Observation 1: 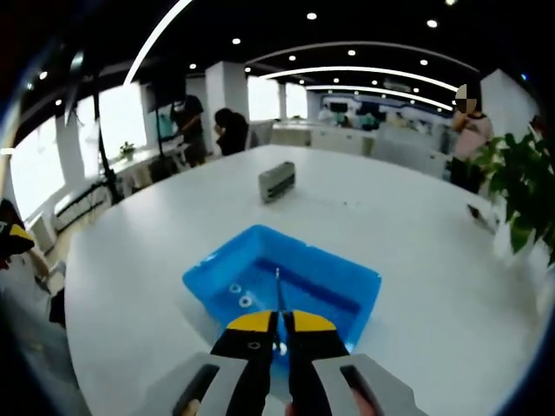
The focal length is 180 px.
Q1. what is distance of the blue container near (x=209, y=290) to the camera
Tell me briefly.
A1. Somewhere near 0.19 m.

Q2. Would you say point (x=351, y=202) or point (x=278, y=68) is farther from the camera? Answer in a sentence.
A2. Point (x=278, y=68) is the farther one.

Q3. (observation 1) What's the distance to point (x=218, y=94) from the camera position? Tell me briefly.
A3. Roughly 3.15 m from the viewpoint.

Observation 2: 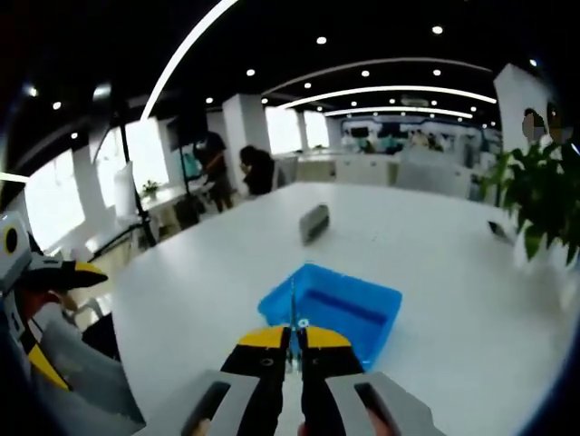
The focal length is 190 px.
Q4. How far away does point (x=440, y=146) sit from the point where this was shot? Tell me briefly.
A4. Roughly 3.70 m from the viewpoint.

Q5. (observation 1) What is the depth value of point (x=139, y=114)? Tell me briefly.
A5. About 2.70 m from the camera.

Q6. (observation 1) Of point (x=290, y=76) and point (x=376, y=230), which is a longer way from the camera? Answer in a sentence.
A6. The farther one is point (x=290, y=76).

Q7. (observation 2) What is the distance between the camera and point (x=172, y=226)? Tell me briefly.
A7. 2.58 m or so.

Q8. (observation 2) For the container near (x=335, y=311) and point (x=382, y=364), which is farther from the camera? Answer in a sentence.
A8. The more distant is the container near (x=335, y=311).

